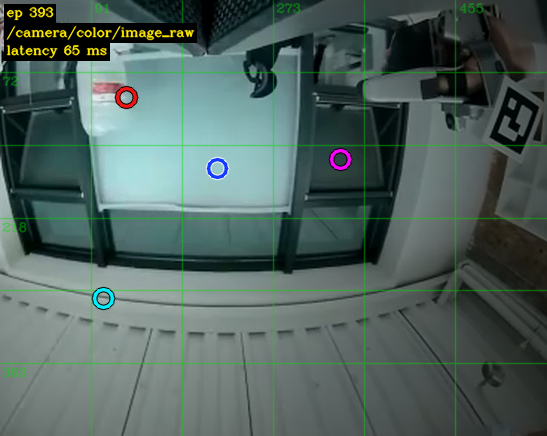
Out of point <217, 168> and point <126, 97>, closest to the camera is point <126, 97>.
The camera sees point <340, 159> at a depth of 189 cm.
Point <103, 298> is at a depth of 145 cm.
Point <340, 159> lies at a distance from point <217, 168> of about 101 cm.
